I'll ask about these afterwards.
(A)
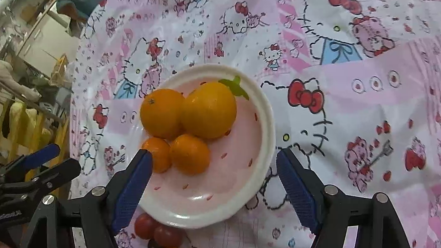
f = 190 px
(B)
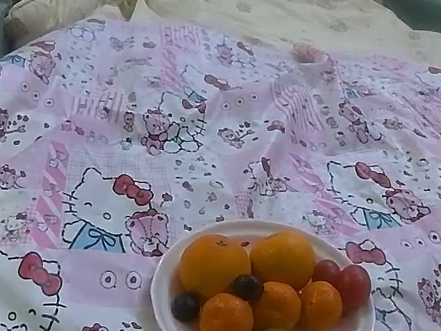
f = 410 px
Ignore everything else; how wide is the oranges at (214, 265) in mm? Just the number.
61
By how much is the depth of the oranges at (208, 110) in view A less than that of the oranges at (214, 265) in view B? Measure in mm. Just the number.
144
